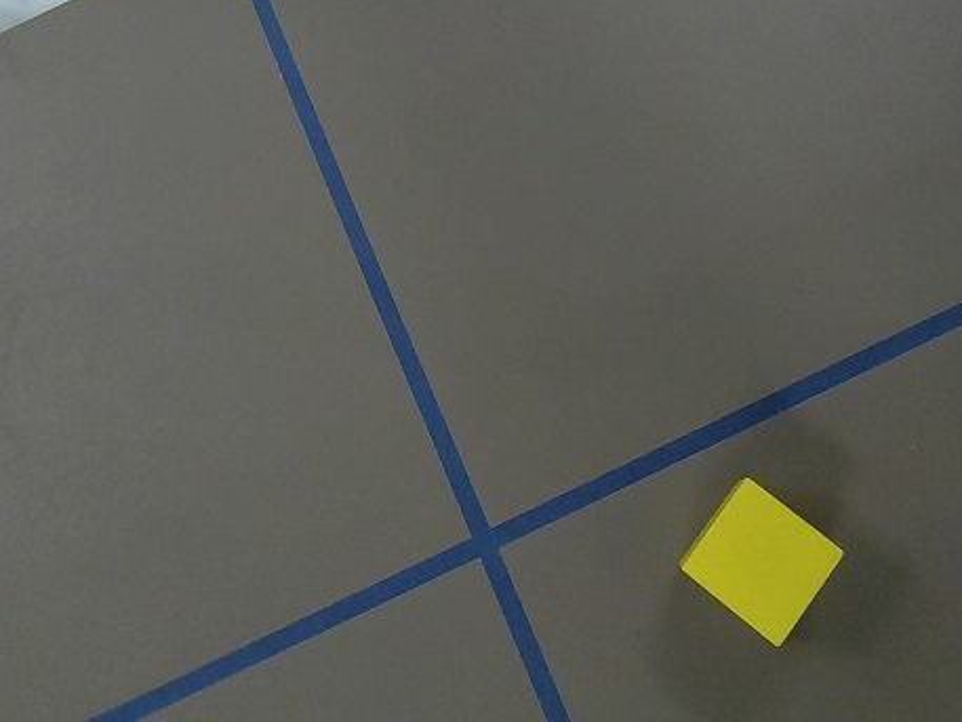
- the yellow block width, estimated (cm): 5.4
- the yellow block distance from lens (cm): 42.4
